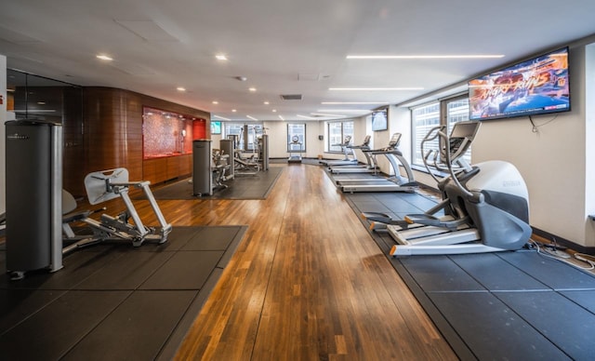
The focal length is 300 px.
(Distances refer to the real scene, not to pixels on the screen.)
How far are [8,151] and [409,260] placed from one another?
3.89 m

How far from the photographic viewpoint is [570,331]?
1.96 meters

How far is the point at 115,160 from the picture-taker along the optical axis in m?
7.02

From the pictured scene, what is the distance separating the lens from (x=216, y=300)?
2.37 m

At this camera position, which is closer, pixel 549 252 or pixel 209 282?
pixel 209 282

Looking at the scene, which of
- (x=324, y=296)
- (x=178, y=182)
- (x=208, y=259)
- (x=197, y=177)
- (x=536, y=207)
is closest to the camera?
(x=324, y=296)

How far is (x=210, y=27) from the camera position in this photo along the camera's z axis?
10.7 feet

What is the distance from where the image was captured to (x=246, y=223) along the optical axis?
4598mm

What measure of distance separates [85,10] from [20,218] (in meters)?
2.01

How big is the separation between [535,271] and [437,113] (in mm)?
5819

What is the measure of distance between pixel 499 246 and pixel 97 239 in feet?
15.2

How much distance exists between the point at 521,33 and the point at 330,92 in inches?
174

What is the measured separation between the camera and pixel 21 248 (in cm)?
269

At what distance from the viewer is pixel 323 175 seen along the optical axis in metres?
10.7

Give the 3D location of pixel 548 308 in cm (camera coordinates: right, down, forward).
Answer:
(186, 95, 224)

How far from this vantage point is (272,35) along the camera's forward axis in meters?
3.52

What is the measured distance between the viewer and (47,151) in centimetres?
270

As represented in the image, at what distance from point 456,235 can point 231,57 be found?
375 centimetres

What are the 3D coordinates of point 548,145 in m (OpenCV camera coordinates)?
(3.18, -0.44, 3.85)

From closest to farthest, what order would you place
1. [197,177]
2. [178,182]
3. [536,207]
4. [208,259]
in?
[208,259]
[536,207]
[197,177]
[178,182]

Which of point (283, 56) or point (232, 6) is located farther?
point (283, 56)

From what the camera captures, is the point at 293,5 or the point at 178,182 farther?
the point at 178,182

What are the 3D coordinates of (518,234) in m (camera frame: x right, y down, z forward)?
(2.44, 0.60, 3.34)
